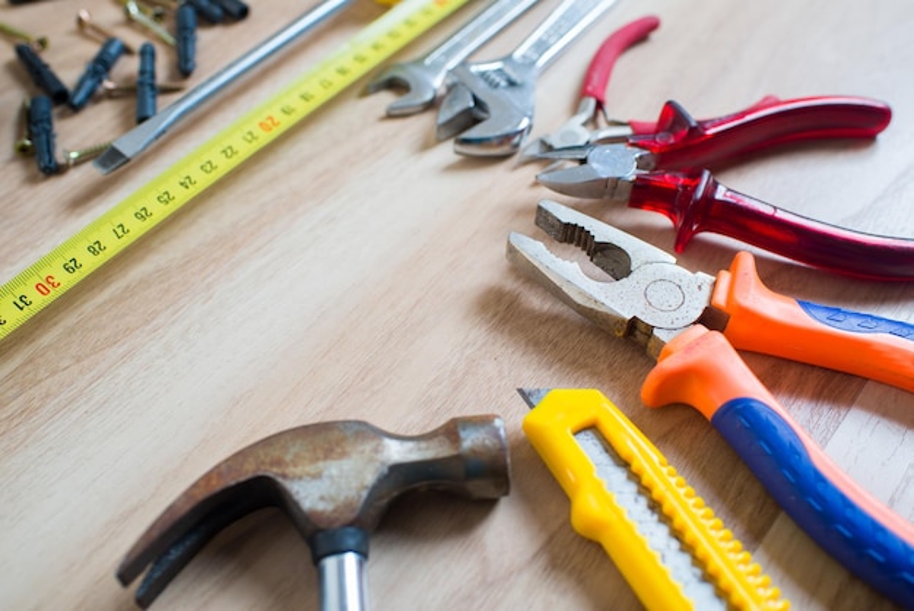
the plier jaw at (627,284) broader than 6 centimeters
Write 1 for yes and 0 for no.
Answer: 0
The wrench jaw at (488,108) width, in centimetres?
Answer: roughly 3.9 centimeters
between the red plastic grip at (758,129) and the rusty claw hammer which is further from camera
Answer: The more distant is the red plastic grip.
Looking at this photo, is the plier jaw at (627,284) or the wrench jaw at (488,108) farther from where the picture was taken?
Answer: My answer is the wrench jaw.
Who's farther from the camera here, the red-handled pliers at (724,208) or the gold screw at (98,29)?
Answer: The more distant is the gold screw.
